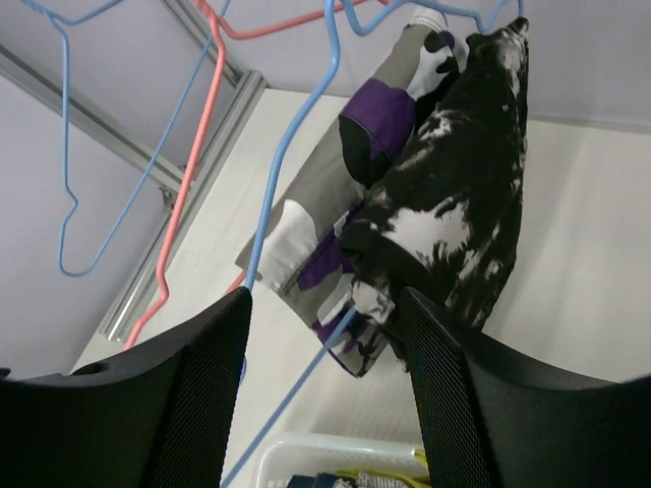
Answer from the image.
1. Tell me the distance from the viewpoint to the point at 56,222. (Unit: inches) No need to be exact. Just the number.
26
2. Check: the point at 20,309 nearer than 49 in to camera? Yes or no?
Yes
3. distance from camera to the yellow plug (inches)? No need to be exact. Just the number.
Yellow plug not visible
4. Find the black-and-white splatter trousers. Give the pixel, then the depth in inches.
473,193, 10 in
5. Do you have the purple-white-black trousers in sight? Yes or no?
Yes
